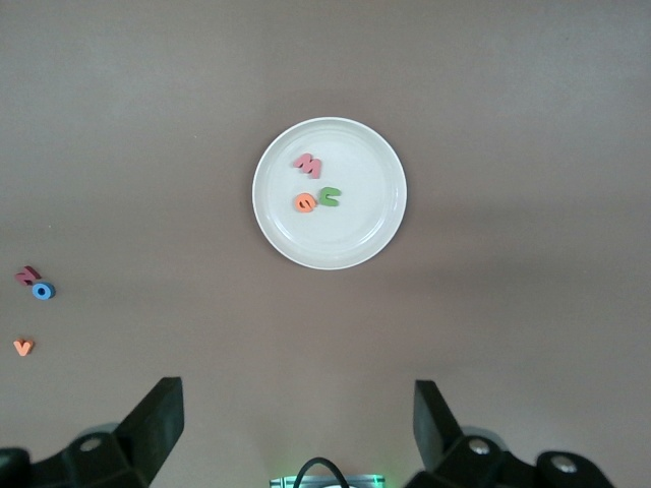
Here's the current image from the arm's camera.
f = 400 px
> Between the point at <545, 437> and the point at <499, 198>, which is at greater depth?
the point at <545, 437>
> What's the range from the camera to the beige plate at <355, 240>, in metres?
0.54 meters
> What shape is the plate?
Round
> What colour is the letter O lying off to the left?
Blue
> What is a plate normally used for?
Serving food
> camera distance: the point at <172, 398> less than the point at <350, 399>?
yes
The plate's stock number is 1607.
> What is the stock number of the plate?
1607
